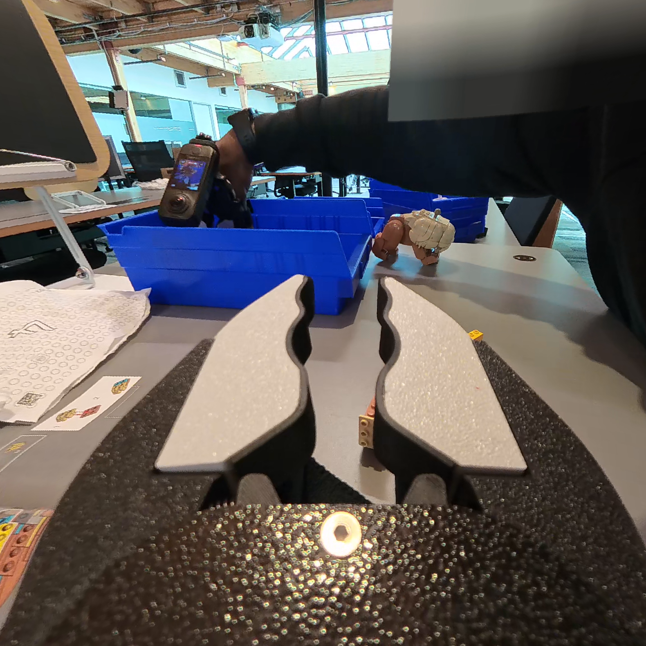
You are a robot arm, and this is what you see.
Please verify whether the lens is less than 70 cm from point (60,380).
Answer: yes
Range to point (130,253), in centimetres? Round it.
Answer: 40 cm
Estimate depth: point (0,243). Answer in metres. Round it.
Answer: 1.42 m
